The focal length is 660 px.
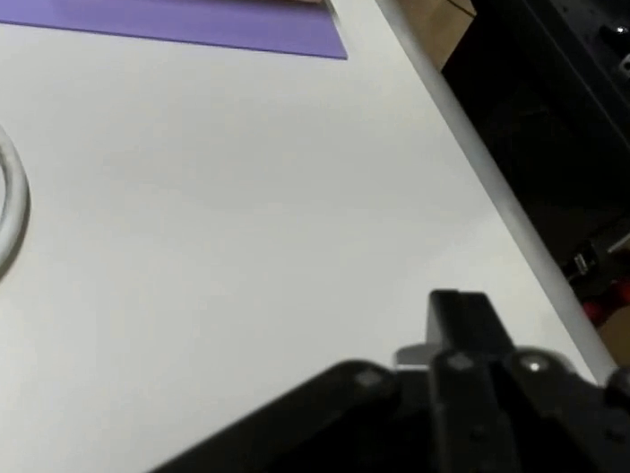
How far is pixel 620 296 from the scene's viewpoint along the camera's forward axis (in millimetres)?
462

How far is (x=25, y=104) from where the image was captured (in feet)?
1.083

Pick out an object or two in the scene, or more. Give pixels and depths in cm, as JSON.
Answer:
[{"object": "purple sheet", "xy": [125, 16], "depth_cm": 39.1}]

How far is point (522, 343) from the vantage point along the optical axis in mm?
349

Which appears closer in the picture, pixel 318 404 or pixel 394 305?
pixel 318 404

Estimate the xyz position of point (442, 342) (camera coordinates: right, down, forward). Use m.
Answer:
(0.028, 0.024, 0.144)

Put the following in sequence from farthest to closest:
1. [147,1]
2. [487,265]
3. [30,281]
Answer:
[147,1], [487,265], [30,281]

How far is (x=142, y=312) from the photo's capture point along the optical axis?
0.286m

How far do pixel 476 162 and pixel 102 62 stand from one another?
9.18 inches

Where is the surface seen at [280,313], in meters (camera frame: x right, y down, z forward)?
(-0.016, 0.036, 0.309)

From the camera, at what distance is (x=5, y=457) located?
0.235 meters

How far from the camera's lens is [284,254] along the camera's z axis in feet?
1.082

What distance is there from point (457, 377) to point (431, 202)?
0.277 metres

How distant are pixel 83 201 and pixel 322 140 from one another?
142 millimetres

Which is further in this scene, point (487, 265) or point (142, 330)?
point (487, 265)

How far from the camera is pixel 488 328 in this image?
0.471 feet

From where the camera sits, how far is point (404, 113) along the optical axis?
431mm

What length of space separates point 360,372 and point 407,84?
360 millimetres
